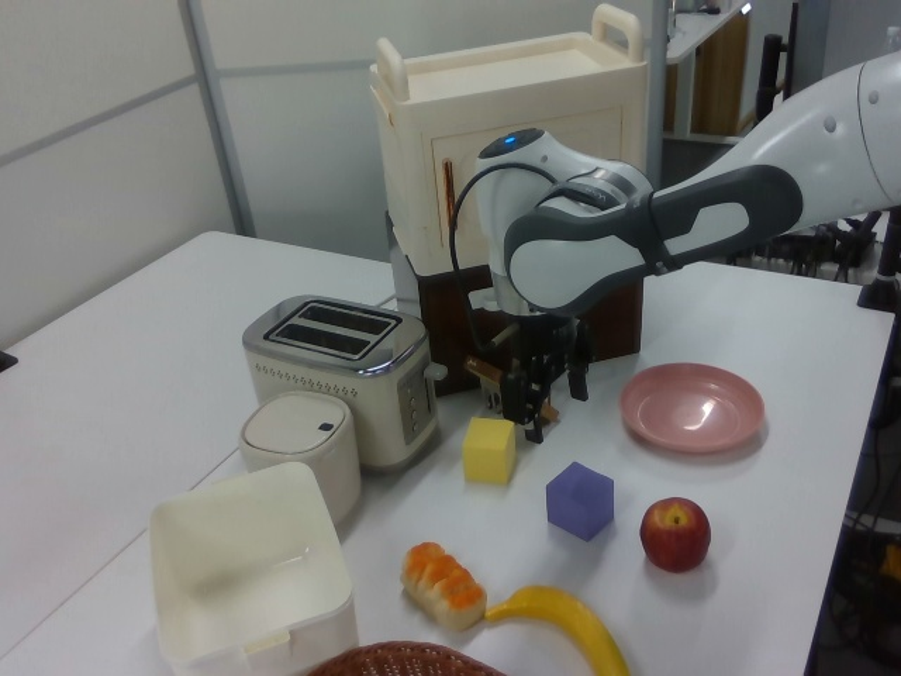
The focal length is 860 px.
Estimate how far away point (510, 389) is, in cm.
92.4
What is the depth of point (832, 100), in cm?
62.0
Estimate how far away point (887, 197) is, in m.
0.628
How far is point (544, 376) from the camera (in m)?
0.945
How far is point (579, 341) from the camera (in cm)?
100.5
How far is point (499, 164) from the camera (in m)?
0.808
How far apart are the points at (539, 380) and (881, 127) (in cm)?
44.8
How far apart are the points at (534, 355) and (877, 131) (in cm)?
41.8
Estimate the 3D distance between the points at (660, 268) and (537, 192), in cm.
17.4
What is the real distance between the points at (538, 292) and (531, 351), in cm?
18.5
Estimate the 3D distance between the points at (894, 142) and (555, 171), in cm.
29.8
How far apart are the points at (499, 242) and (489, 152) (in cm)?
9.1
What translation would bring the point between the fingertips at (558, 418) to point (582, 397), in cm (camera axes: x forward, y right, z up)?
1.9, 3.1, 2.3
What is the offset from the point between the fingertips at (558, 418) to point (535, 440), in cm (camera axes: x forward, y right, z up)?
-3.8, -3.0, -2.0
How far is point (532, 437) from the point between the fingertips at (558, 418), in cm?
5.8
